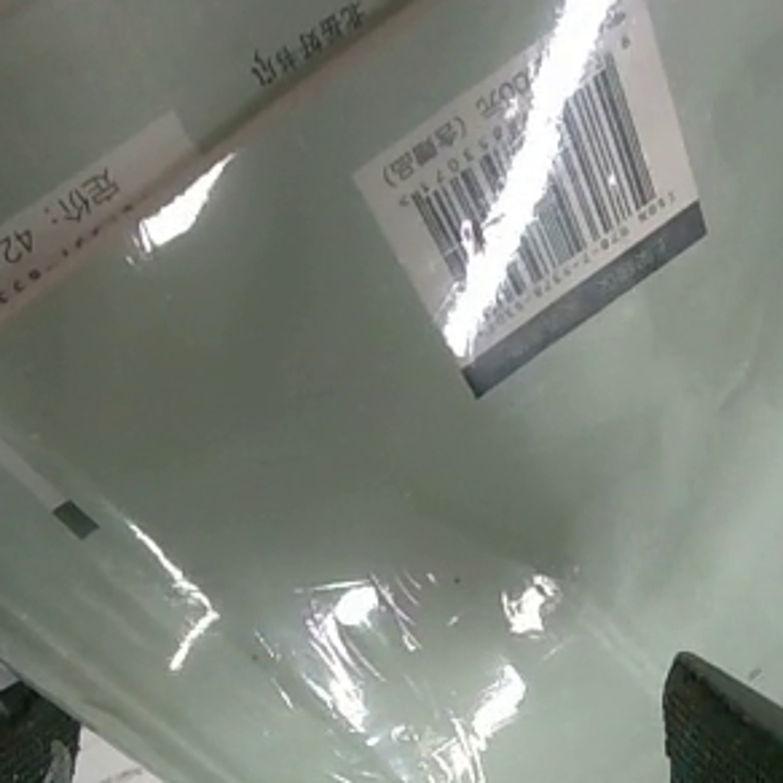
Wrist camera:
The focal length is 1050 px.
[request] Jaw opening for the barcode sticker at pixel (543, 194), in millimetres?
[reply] The barcode sticker at pixel (543, 194): about 34 millimetres.
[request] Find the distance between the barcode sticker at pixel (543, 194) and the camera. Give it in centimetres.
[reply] I'd estimate 10.9 centimetres.
